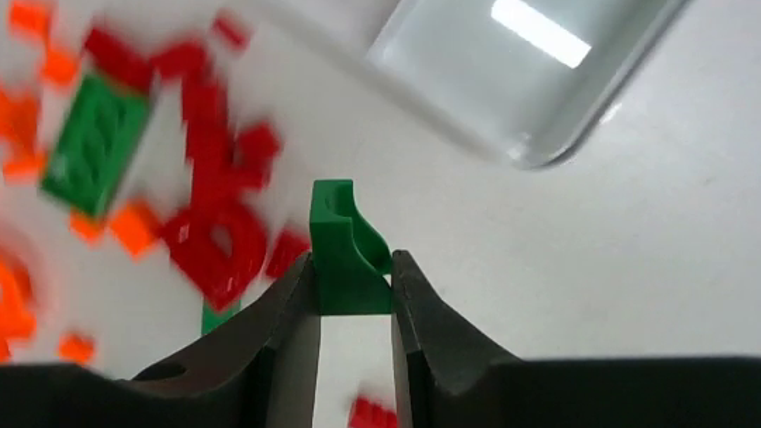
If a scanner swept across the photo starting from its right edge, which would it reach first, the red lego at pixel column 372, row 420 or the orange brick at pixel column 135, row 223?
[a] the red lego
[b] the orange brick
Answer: a
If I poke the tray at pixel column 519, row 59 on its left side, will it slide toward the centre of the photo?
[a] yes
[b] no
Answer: b
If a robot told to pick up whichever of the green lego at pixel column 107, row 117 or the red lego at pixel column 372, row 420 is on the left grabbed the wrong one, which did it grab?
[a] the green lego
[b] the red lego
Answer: b
